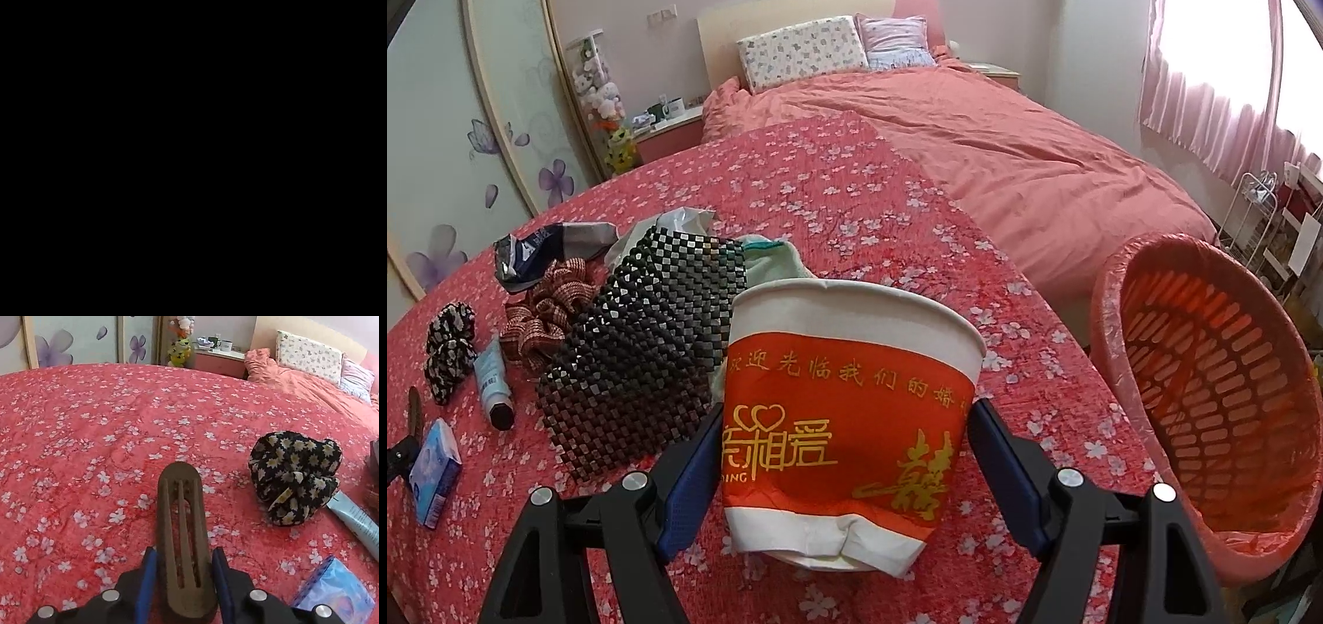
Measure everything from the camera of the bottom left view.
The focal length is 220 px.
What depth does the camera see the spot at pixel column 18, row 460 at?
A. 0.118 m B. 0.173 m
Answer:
B
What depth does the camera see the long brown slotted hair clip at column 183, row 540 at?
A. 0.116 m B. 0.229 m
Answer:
A
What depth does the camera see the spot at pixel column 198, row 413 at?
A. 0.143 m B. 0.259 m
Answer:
B
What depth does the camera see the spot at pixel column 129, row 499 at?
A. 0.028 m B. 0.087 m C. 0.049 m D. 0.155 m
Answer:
D
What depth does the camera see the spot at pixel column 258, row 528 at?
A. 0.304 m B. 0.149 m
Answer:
B
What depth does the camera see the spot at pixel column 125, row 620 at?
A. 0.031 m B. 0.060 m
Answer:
B
